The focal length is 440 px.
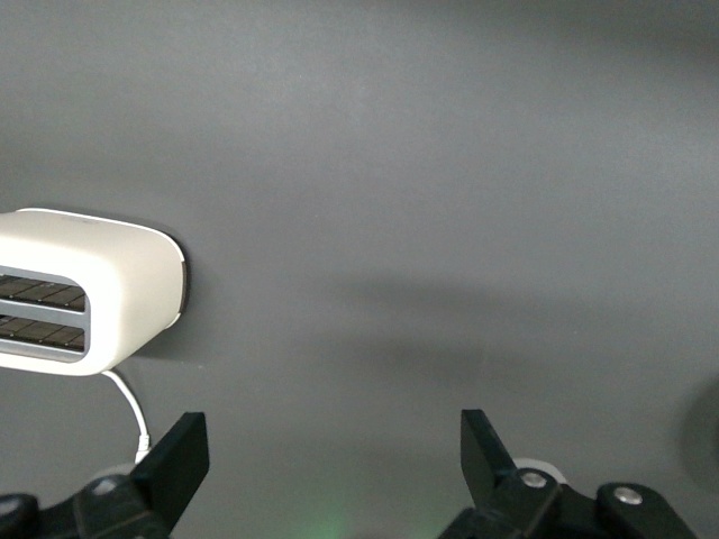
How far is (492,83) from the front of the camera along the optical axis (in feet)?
1.63

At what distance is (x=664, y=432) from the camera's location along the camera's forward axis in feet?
1.98

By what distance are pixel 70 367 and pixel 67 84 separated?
1.082ft

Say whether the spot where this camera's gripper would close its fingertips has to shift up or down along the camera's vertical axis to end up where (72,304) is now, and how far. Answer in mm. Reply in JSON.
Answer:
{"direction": "up", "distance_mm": 32}

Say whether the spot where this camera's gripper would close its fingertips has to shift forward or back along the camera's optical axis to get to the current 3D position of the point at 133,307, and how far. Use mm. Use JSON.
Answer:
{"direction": "forward", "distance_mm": 268}

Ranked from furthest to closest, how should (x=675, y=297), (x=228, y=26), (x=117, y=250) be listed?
(x=675, y=297) → (x=228, y=26) → (x=117, y=250)

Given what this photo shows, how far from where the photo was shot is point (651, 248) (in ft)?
1.77

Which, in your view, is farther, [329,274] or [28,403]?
[28,403]

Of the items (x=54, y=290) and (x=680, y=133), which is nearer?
(x=54, y=290)

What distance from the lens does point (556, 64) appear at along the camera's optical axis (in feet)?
1.61

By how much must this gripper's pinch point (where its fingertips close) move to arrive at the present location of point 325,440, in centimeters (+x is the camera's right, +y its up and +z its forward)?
(-4.3, -17.4, 45.2)

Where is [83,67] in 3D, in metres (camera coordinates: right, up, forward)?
(-0.324, 0.240, 0.500)

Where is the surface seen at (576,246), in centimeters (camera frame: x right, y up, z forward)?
(26.7, 3.5, 54.2)

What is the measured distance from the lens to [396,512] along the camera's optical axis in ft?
2.11

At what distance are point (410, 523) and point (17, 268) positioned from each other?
599mm

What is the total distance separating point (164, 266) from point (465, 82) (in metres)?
0.41

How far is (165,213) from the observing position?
541mm

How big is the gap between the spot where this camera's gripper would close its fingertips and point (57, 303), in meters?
0.39

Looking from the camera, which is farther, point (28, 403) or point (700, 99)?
point (28, 403)

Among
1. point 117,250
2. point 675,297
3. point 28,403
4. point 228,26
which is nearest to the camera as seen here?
point 117,250

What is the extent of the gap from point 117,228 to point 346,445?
41.3cm

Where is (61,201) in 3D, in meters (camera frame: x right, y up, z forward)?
(-0.377, 0.091, 0.539)

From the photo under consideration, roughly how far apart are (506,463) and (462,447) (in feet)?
0.14

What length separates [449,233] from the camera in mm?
541

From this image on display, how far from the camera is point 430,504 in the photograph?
2.098ft

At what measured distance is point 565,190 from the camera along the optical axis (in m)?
0.53

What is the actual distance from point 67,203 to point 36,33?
19.2 cm
